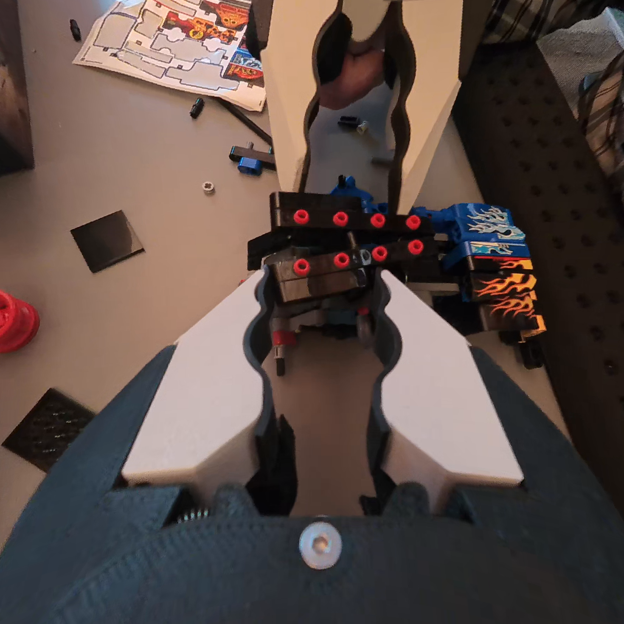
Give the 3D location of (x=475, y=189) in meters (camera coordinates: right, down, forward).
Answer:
(0.128, -0.096, 0.262)

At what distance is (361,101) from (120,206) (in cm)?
20.2

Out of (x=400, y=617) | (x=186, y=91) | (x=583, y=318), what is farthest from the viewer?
(x=186, y=91)

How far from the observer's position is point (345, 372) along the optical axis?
207 mm

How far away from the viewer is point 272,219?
135mm

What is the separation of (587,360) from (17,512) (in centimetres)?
31.9

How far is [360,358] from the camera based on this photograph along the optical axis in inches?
8.30

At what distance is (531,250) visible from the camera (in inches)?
9.07

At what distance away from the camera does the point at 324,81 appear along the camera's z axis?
17.8 centimetres

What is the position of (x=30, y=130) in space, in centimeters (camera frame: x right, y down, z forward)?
(-18.9, -12.2, 23.5)

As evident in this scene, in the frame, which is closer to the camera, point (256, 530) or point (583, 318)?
point (256, 530)

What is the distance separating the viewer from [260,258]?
155mm

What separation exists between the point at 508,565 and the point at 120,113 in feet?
1.037

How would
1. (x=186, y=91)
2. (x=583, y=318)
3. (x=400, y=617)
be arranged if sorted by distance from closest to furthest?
(x=400, y=617) < (x=583, y=318) < (x=186, y=91)

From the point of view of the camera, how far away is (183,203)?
0.761 ft

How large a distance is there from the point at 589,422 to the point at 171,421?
23.7cm

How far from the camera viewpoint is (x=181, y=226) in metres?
0.226

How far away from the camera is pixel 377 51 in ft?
0.585

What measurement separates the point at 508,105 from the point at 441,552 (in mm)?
326

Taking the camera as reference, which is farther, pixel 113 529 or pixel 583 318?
pixel 583 318

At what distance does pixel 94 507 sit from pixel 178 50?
322mm

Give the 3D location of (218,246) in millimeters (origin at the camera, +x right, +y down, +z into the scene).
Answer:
(-61, -43, 225)
